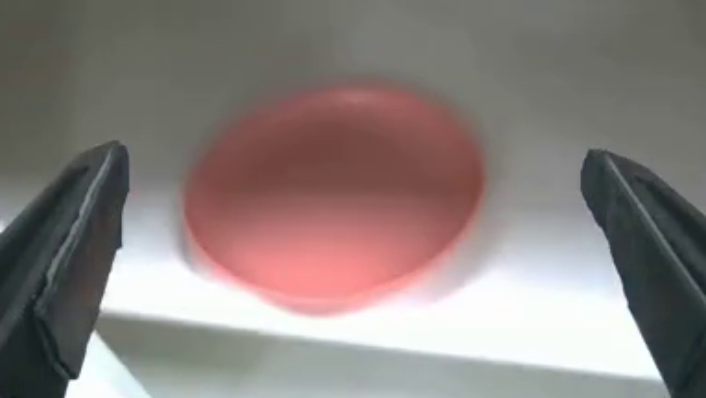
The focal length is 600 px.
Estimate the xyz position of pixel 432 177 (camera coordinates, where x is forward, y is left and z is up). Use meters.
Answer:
(0.368, -0.047, 0.012)

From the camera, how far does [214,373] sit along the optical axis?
2.028 ft

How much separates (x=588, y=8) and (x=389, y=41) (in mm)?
168

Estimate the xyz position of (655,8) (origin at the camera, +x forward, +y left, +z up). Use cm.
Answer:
(50.2, -24.5, 15.5)

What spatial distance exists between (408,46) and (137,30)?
9.63 inches

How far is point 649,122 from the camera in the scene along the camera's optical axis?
1.376ft

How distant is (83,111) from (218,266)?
0.682 ft

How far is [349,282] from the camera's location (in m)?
0.33

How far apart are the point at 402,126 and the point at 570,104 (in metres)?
0.13

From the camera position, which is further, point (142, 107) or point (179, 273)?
point (142, 107)

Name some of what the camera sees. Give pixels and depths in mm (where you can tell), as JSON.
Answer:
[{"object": "cabinet shelf", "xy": [502, 356], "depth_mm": 314}, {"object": "red plate", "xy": [336, 214]}]

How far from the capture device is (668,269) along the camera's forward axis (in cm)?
10.0

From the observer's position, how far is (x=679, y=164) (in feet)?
1.28

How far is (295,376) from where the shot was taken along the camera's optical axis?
605 millimetres

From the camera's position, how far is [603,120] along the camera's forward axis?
42.5cm

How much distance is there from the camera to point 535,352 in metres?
0.31

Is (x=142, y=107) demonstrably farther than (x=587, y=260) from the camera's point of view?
Yes

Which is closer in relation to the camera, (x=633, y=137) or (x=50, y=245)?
(x=50, y=245)
